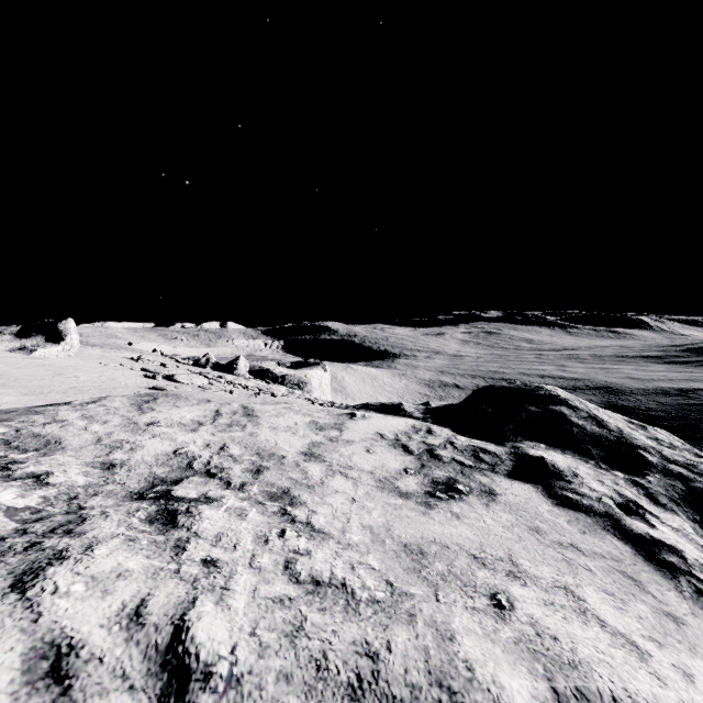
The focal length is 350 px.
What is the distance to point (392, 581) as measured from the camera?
4.20 m

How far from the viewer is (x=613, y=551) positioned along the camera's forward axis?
18.9 ft

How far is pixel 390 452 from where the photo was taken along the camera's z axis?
8398mm

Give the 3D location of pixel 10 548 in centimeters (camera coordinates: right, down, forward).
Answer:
(-332, 192, 343)

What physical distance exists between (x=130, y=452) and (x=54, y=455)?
1113mm

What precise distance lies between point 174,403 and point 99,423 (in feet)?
7.52

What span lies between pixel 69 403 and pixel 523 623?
10737mm

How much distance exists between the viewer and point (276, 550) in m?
4.25

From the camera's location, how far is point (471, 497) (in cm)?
679

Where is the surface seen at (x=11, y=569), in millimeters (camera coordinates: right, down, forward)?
(-2990, 1918, 3092)

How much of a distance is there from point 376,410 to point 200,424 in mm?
6423

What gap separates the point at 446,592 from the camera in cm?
419

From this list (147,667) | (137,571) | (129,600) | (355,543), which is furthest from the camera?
(355,543)

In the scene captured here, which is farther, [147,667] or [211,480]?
[211,480]

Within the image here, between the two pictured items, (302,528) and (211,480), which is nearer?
(302,528)

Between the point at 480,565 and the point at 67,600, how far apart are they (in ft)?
15.2

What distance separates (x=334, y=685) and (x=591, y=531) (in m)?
5.58

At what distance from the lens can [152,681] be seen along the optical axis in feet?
8.55

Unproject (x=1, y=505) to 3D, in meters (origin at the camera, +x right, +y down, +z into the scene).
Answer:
(-4.13, 1.82, 4.15)

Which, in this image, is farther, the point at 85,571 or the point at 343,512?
the point at 343,512

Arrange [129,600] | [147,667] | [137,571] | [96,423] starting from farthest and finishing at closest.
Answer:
[96,423], [137,571], [129,600], [147,667]

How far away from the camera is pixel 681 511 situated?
751cm

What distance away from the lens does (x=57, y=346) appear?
19.8m
